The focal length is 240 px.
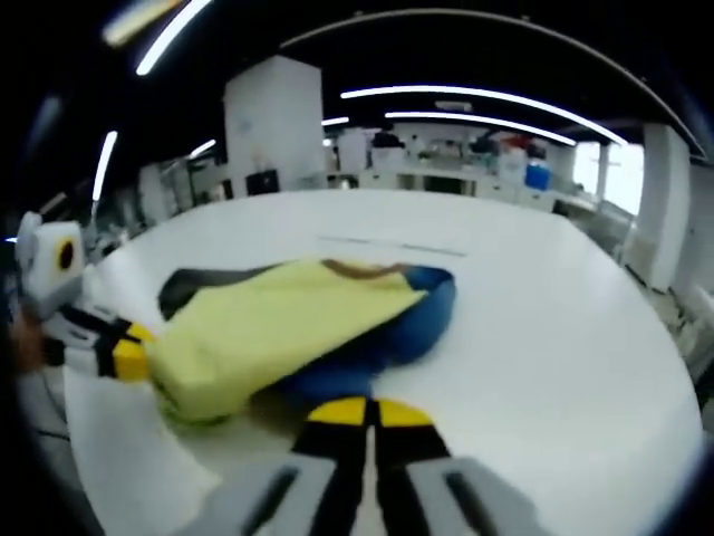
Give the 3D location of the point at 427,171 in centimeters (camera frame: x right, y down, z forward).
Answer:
(59.4, -112.8, 202.1)

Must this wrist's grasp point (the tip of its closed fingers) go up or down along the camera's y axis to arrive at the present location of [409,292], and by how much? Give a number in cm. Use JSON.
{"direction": "up", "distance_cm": 5.1}

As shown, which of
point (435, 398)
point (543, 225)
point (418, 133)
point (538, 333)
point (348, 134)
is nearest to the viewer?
point (435, 398)

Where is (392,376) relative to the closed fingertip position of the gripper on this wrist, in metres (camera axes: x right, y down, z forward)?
(0.009, 0.013, 0.045)

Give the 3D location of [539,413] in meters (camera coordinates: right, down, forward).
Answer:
(0.126, 0.092, 0.118)

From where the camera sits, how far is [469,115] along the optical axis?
4027mm

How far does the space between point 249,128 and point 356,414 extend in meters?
3.518

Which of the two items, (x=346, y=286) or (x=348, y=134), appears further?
(x=348, y=134)

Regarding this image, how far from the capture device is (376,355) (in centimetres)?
17.8

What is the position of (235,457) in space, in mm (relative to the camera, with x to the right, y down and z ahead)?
(-89, 115, 111)

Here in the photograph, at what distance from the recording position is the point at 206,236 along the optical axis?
0.585 m

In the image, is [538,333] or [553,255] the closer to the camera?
[538,333]

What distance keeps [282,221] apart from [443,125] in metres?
5.719

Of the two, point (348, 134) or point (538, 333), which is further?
point (348, 134)

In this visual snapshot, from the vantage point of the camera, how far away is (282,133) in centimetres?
239.3

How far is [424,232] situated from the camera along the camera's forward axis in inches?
16.94

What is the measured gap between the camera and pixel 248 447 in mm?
119

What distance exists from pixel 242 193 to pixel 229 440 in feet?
11.118

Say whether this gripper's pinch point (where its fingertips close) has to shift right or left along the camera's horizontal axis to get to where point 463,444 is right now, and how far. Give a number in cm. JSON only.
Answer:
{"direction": "right", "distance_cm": 5.0}

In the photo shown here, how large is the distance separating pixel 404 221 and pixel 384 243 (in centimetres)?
13.5

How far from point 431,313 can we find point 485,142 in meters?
6.029

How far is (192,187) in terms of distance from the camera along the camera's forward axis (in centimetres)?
371.6

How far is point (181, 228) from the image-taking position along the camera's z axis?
0.806 m

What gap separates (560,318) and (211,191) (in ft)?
17.089

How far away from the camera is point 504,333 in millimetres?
195

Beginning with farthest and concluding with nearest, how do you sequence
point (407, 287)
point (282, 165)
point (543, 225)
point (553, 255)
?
point (282, 165), point (543, 225), point (553, 255), point (407, 287)

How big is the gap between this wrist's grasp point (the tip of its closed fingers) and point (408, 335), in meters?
0.065
